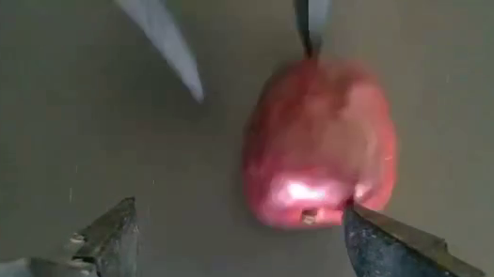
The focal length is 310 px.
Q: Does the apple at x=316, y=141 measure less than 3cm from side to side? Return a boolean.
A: False
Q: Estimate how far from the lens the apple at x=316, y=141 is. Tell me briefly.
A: The camera sees the apple at x=316, y=141 at a depth of 0.110m.
